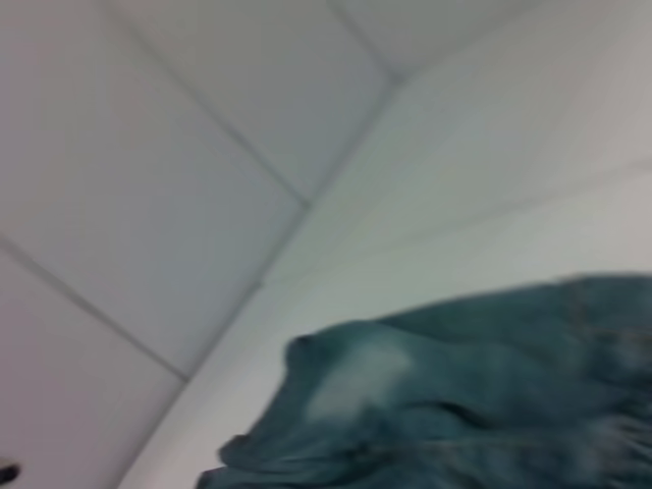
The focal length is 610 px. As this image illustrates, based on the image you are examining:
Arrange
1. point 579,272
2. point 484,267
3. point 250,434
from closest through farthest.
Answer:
point 579,272 → point 484,267 → point 250,434

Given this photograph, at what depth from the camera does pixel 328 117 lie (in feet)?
3.985

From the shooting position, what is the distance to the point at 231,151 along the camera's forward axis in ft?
3.611

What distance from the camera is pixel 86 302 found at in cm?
94.1

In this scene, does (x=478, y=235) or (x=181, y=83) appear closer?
(x=478, y=235)

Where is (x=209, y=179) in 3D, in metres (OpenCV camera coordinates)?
(-0.213, -0.115, 1.073)

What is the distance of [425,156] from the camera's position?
892 millimetres

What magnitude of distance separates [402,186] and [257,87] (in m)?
0.412

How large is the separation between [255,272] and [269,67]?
0.385 meters

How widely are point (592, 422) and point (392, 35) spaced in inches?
36.56

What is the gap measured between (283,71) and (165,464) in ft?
2.361

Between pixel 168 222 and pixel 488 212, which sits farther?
pixel 168 222

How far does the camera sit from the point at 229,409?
0.793m

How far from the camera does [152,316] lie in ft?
3.256

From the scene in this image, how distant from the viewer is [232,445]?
664 millimetres

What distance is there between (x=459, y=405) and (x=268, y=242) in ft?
2.410

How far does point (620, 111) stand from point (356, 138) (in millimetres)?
707

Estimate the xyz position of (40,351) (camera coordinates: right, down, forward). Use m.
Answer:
(-0.421, 0.153, 0.899)

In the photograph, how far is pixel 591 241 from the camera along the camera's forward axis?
0.478 metres

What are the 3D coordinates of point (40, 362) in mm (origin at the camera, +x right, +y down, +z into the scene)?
(-421, 167, 897)

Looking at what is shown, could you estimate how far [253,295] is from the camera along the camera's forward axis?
107.7 cm

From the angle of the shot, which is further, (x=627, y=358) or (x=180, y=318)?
(x=180, y=318)

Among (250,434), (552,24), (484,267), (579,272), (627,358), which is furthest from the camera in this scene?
(552,24)
